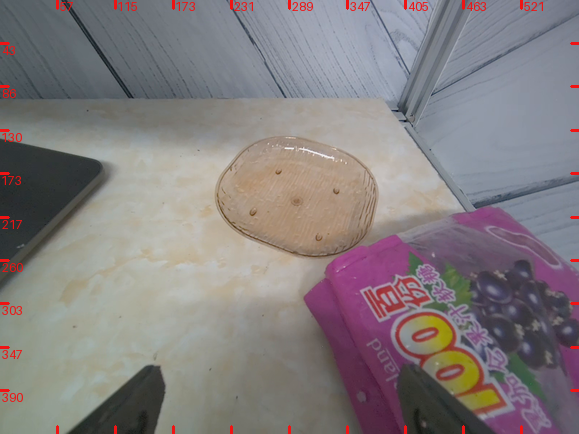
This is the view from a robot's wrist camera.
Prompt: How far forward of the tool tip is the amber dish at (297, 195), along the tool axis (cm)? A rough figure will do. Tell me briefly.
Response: Close to 16 cm.

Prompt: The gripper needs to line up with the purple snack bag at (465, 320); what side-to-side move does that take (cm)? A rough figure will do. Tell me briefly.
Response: Close to 9 cm right.

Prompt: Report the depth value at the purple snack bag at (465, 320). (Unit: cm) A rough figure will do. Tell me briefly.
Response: About 12 cm from the camera.

